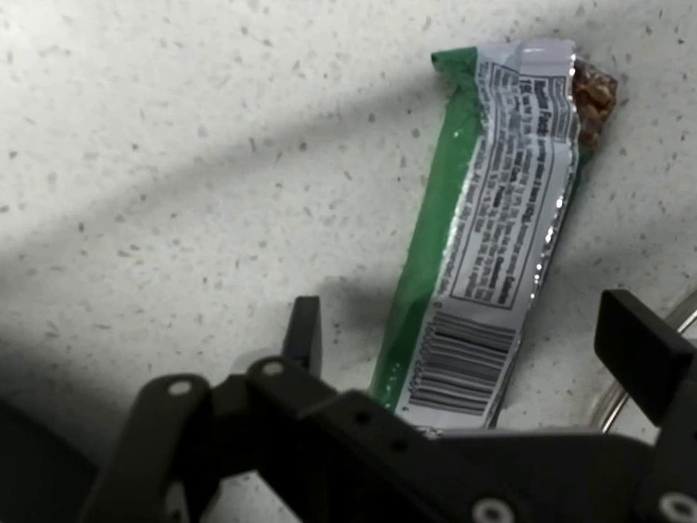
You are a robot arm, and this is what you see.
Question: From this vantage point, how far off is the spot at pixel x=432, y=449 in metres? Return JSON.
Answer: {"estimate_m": 0.081}

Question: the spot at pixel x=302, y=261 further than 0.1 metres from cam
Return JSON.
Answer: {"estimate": true}

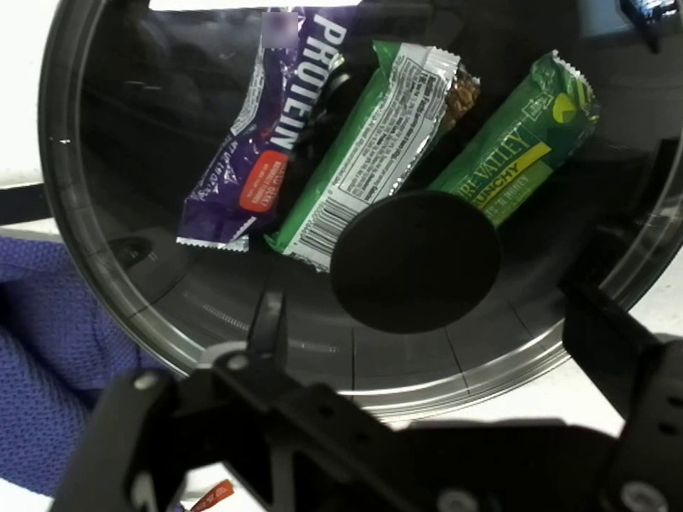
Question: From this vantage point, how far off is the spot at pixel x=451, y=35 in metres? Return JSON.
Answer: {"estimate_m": 0.243}

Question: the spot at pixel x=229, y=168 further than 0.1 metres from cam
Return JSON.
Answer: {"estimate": true}

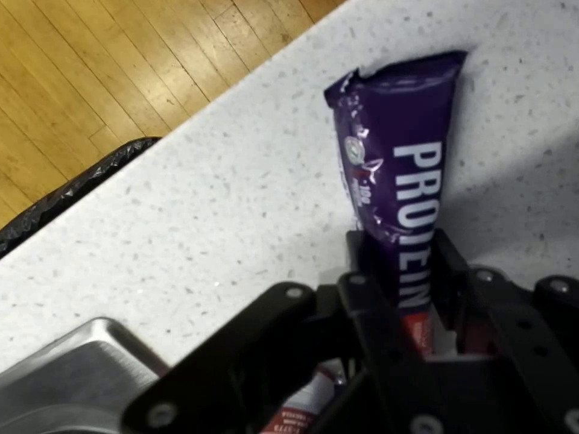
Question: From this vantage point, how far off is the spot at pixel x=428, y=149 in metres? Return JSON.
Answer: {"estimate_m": 0.140}

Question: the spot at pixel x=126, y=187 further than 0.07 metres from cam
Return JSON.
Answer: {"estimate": true}

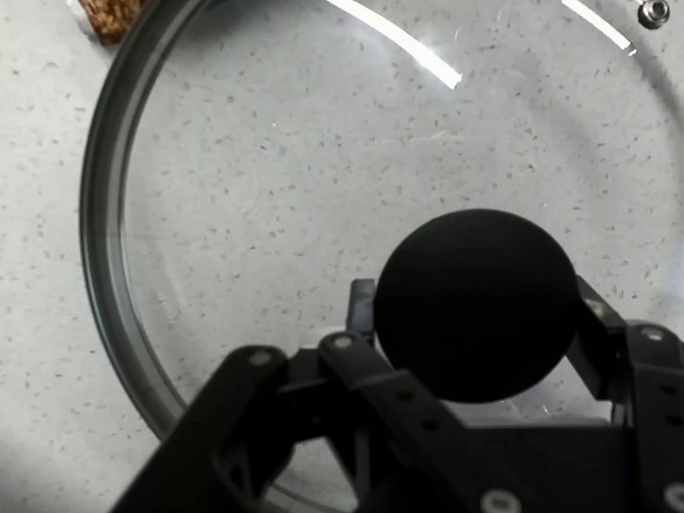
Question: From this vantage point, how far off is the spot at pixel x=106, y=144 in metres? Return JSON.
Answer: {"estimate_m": 0.197}

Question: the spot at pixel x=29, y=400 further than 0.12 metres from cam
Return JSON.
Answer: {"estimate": true}

